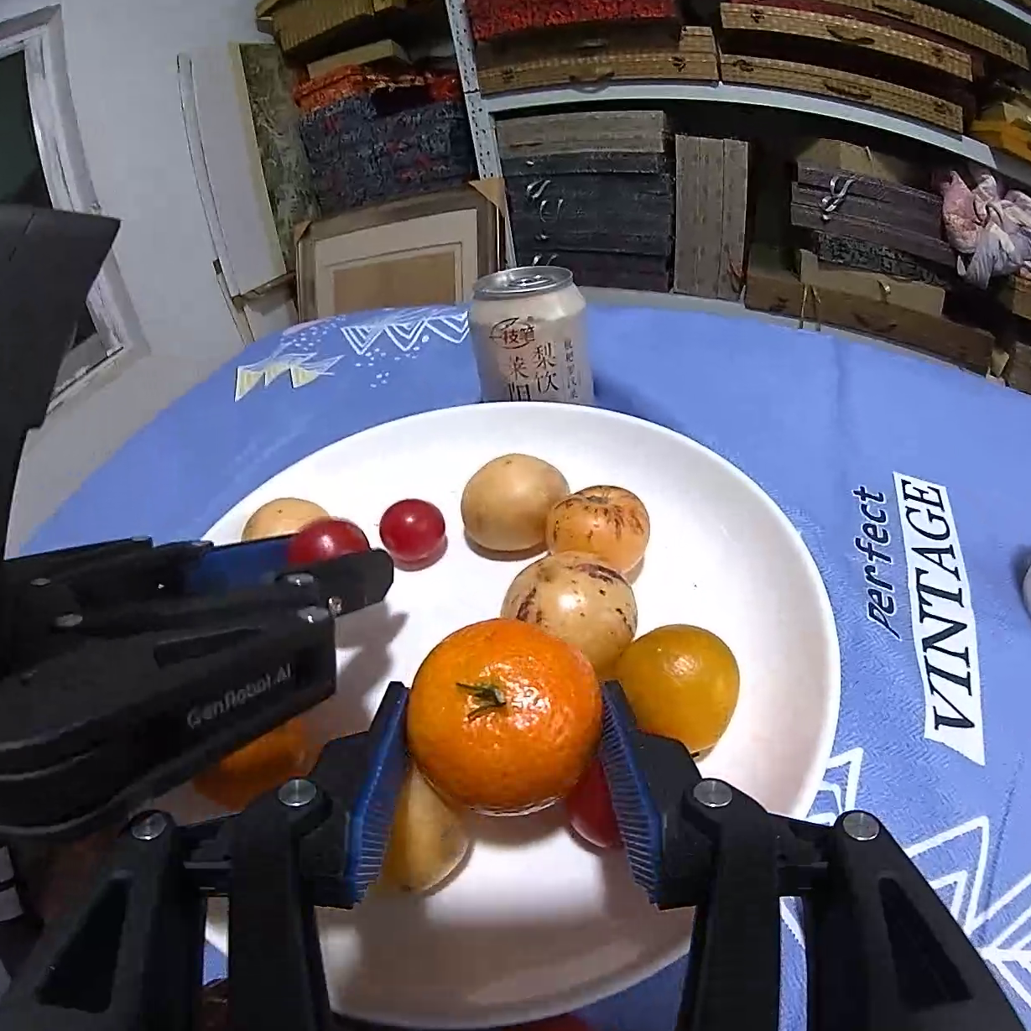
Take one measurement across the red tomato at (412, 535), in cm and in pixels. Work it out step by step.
Real size ≈ 2.8 cm
Opposite edges: (408, 499), (416, 566)
Apparent size = √((416 − 408)² + (566 − 499)²) = 67 px
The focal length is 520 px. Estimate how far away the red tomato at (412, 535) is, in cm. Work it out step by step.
Depth = focal length × real size ÷ apparent size = 520 × 2.8 ÷ 67 = 21.7 cm
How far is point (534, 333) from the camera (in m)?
0.24
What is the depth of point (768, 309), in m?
0.94
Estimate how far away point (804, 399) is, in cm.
27.9
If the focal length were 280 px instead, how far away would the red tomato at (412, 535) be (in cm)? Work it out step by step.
Depth = focal length × real size ÷ apparent size = 280 × 2.8 ÷ 67 = 11.7 cm
